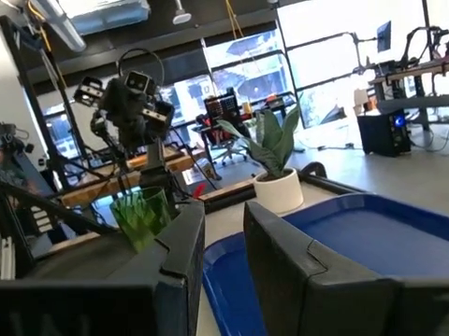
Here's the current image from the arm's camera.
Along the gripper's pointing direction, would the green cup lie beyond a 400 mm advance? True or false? false
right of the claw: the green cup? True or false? false
